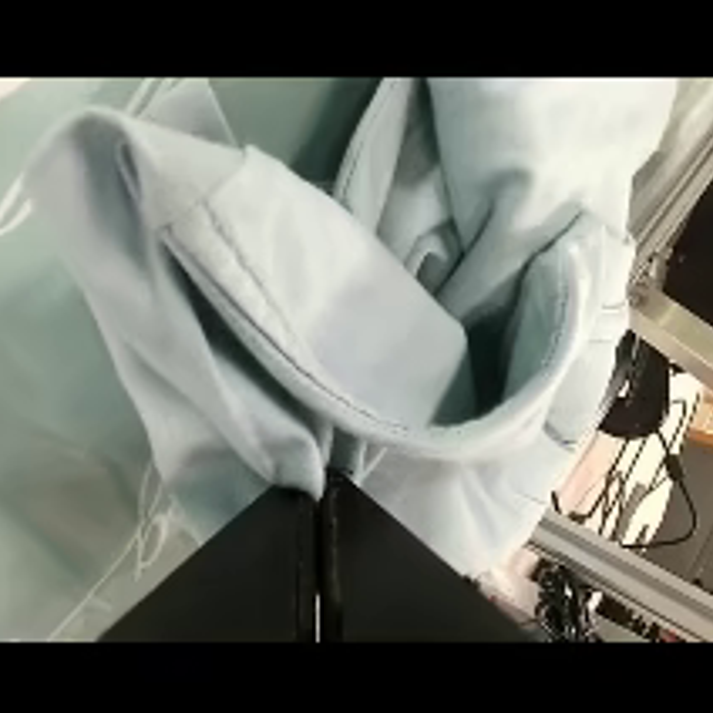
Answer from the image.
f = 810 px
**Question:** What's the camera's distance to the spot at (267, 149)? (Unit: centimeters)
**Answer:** Depth: 22.0 centimeters.

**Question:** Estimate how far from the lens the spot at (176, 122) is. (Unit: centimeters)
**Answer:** 19.1 centimeters.

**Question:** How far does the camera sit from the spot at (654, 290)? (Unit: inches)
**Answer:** That's 21.6 inches.

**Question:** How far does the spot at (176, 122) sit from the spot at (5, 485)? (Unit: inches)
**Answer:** About 3.8 inches apart.

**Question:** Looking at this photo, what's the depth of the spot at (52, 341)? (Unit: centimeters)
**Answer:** Approximately 18.7 centimeters.

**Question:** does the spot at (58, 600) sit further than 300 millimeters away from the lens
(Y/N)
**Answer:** N

